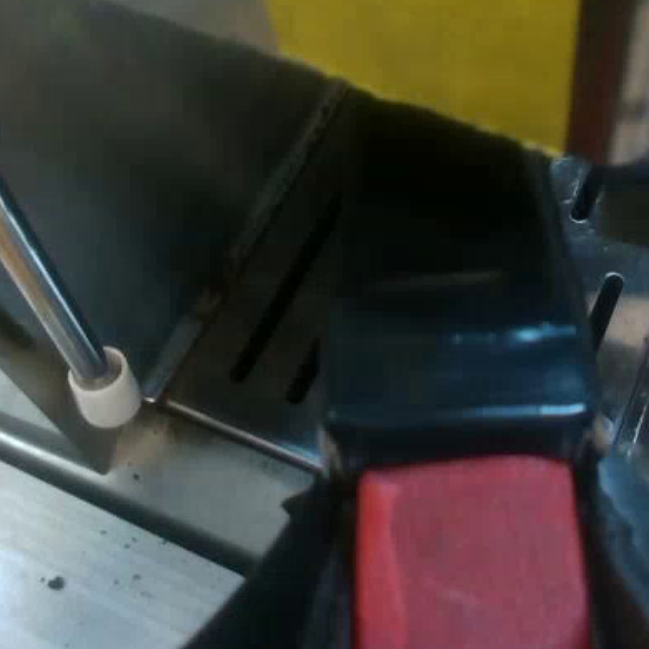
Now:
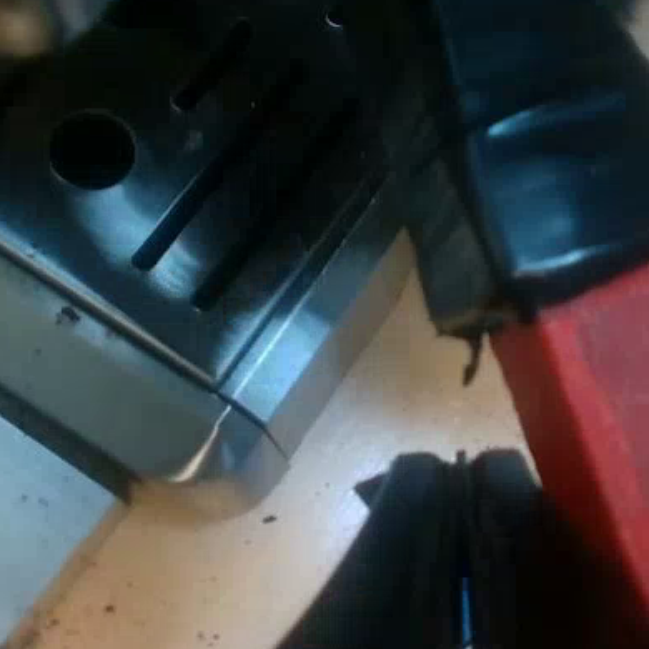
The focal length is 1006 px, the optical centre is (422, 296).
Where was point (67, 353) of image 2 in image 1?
hidden
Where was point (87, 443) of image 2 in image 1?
hidden
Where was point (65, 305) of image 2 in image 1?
hidden
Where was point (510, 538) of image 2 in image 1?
on the gripper
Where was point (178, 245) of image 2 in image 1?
hidden
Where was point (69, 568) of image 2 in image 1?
out of view
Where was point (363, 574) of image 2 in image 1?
on the gripper
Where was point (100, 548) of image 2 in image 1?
out of view
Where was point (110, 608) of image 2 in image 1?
out of view
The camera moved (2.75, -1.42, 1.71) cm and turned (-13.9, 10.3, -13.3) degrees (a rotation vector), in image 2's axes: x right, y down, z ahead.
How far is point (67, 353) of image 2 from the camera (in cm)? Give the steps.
Same point in image 1: hidden, so can't triangulate
Depth ~ 22.0 cm
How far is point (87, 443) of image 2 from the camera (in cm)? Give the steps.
Same point in image 1: hidden, so can't triangulate
Depth ~ 22.1 cm
